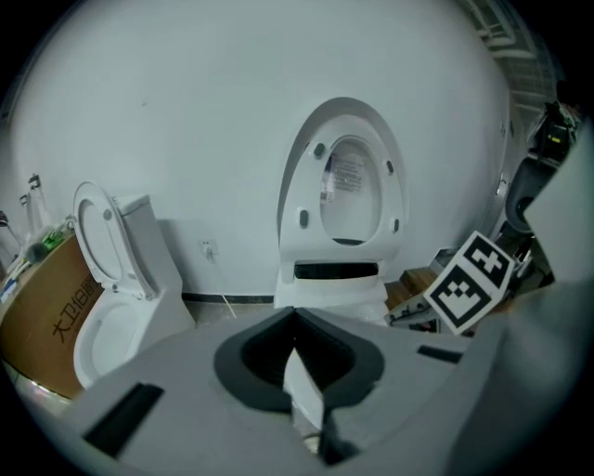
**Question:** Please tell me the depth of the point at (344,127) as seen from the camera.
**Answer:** 31.9 centimeters

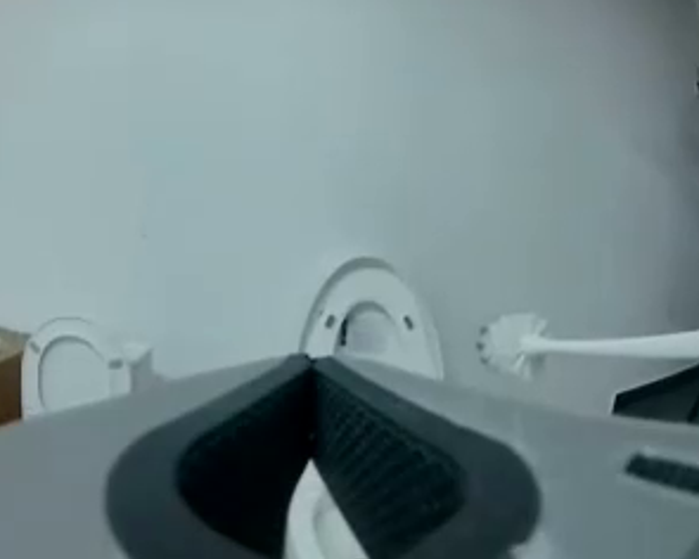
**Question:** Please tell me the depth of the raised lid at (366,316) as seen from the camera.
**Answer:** 110.7 centimeters

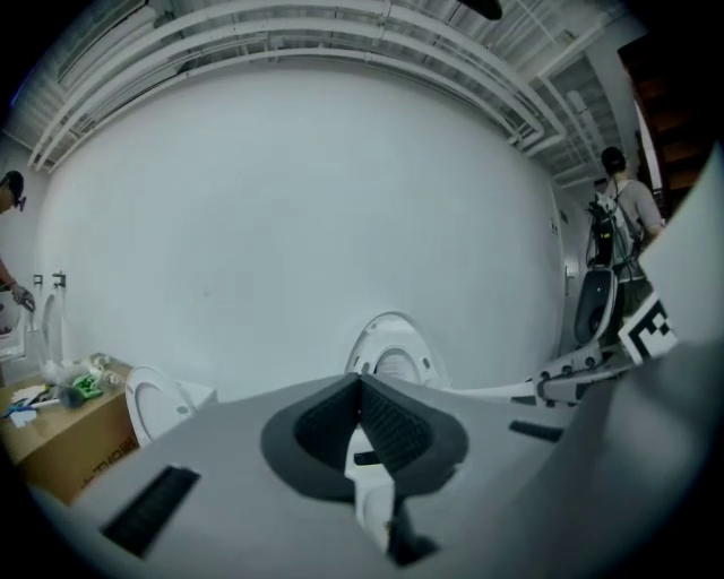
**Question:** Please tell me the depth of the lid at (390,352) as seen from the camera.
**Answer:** 60.7 centimeters

